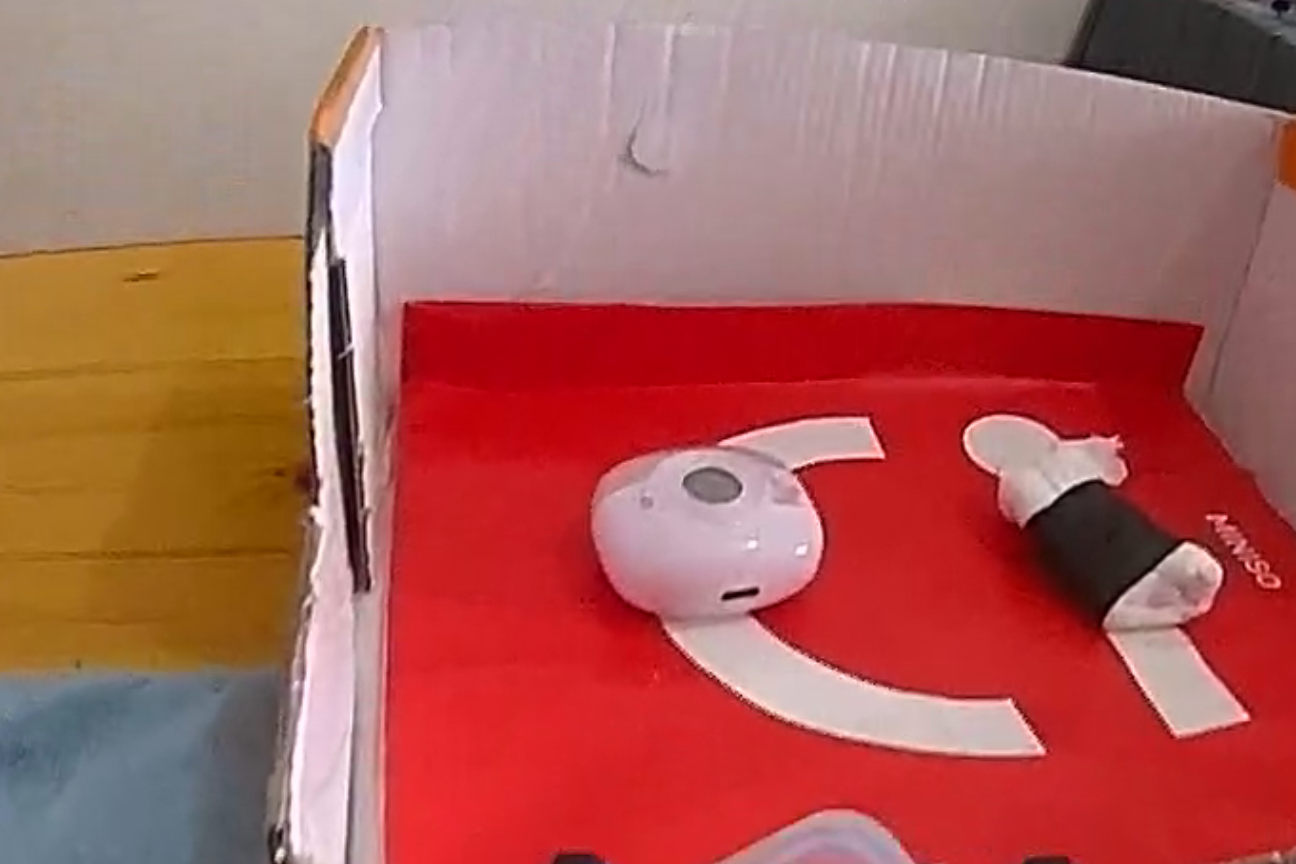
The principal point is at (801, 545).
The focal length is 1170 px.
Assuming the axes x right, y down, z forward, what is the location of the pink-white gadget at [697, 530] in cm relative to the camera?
(-2.5, -1.4, 25.6)

